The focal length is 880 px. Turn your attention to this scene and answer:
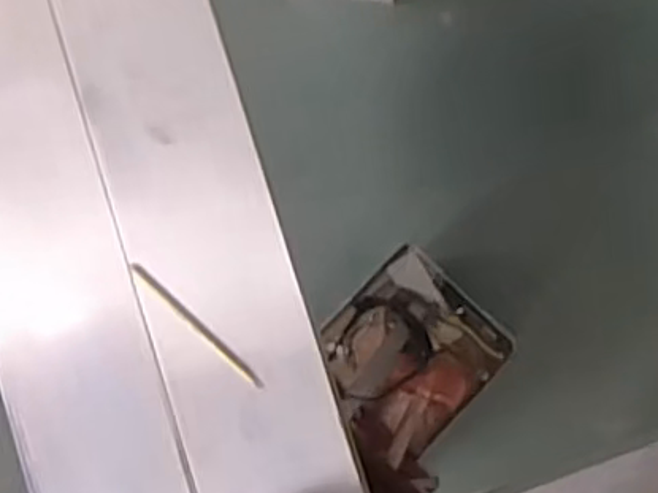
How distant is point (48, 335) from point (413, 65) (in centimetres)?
84.8

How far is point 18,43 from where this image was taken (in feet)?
3.006

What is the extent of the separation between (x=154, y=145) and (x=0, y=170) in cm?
14.7

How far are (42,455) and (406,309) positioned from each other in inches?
23.76

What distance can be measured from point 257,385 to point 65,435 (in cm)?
18.3

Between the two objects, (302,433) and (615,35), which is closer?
(302,433)

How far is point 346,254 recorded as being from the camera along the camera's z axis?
1517 mm

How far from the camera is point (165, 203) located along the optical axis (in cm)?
87.1

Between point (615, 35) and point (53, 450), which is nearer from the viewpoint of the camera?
point (53, 450)

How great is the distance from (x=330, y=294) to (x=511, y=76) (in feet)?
1.545

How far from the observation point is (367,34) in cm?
149.7

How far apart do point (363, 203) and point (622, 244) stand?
43.8cm

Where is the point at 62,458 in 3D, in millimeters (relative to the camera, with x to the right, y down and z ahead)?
(-246, 199, 838)

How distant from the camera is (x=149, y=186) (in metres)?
0.873

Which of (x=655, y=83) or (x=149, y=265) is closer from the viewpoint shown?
(x=149, y=265)

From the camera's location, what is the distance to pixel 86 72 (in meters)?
0.903

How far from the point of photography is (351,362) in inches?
51.62

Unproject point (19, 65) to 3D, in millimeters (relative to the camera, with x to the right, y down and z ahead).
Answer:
(-296, -172, 912)

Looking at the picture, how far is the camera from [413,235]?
4.917ft

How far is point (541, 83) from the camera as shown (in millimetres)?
1452

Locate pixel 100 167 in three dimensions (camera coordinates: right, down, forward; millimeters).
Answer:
(-216, -74, 885)
